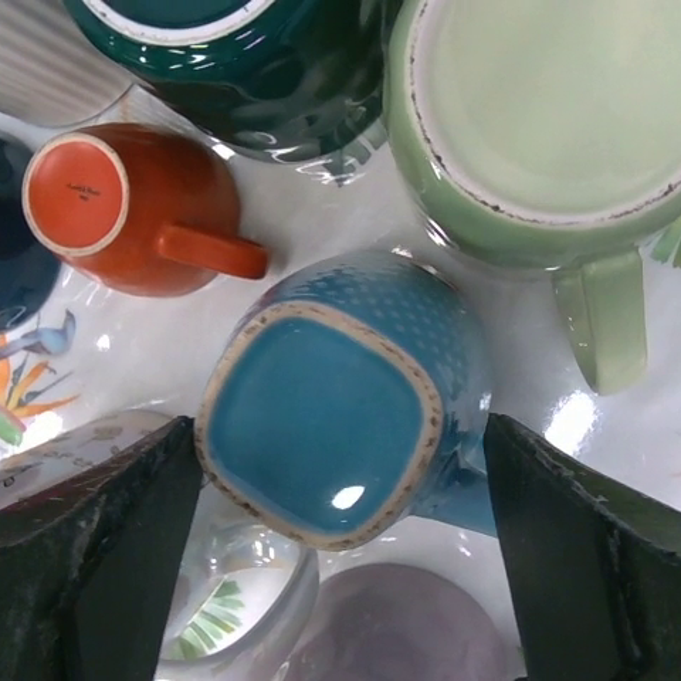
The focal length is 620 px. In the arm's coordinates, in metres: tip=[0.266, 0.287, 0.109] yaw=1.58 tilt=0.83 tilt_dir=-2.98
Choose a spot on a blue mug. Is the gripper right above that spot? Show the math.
Blue mug: at (344, 417)
Where the gripper would land: (343, 429)
Error right in the image: about 0.004 m
Error up in the image: about 0.007 m
Image right, in the arm's axes = (cos(yaw), sin(yaw)) = (cos(1.58), sin(1.58)) = (-0.009, 1.000)
Image up, in the arm's axes = (-sin(yaw), cos(yaw)) = (-1.000, -0.009)
Move = error right * image right + error up * image up = 0.004 * (-0.009, 1.000) + 0.007 * (-1.000, -0.009) = (-0.007, 0.004) m
Target = tip + move = (0.266, 0.287) + (-0.007, 0.004) = (0.259, 0.291) m
Distance to move = sqrt((-0.007)^2 + 0.004^2) = 0.008 m
Lined up (within 0.02 m)? 0.008 < 0.02, so yes
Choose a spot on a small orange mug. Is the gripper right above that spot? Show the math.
Small orange mug: at (131, 199)
Where the gripper would land: (343, 429)
Error right in the image: about -0.071 m
Error up in the image: about 0.063 m
Image right, in the arm's axes = (cos(yaw), sin(yaw)) = (cos(1.58), sin(1.58)) = (-0.009, 1.000)
Image up, in the arm's axes = (-sin(yaw), cos(yaw)) = (-1.000, -0.009)
Move = error right * image right + error up * image up = -0.071 * (-0.009, 1.000) + 0.063 * (-1.000, -0.009) = (-0.062, -0.072) m
Target = tip + move = (0.266, 0.287) + (-0.062, -0.072) = (0.204, 0.215) m
Distance to move = sqrt((-0.062)^2 + (-0.072)^2) = 0.095 m
Lined up (within 0.02 m)? 0.095 >= 0.02, so no
